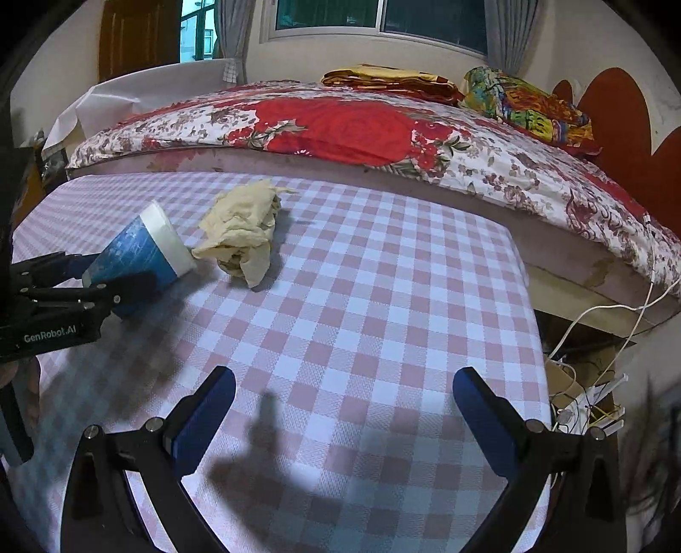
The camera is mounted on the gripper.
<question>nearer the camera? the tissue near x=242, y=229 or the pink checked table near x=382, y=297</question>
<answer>From the camera's viewpoint, the closer of the tissue near x=242, y=229 and the pink checked table near x=382, y=297 is the tissue.</answer>
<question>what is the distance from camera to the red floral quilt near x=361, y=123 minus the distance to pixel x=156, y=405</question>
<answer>The red floral quilt near x=361, y=123 sits deeper in the scene than pixel x=156, y=405, by 18.5 centimetres.</answer>
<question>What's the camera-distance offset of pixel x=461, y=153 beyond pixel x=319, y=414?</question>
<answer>Relative to pixel x=319, y=414, pixel x=461, y=153 is further back by 15.3 centimetres.</answer>
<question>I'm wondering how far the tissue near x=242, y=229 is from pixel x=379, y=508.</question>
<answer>The real-world distance between pixel x=379, y=508 and the tissue near x=242, y=229 is approximately 18.2 centimetres.</answer>
